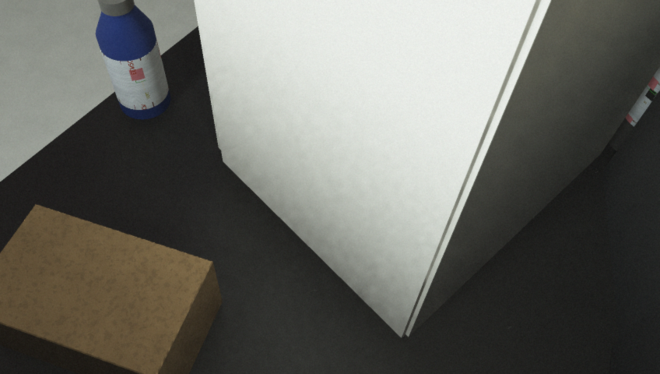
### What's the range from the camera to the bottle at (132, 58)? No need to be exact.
22 in.

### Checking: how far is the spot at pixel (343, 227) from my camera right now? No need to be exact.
19 in.

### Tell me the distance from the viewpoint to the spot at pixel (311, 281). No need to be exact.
21 in.

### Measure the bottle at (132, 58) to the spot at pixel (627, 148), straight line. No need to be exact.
18 in.

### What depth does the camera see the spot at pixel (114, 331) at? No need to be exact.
17 in.

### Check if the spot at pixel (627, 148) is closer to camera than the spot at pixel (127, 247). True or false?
False.

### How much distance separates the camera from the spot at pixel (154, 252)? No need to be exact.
18 in.

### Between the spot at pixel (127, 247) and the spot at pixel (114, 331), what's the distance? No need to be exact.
3 in.

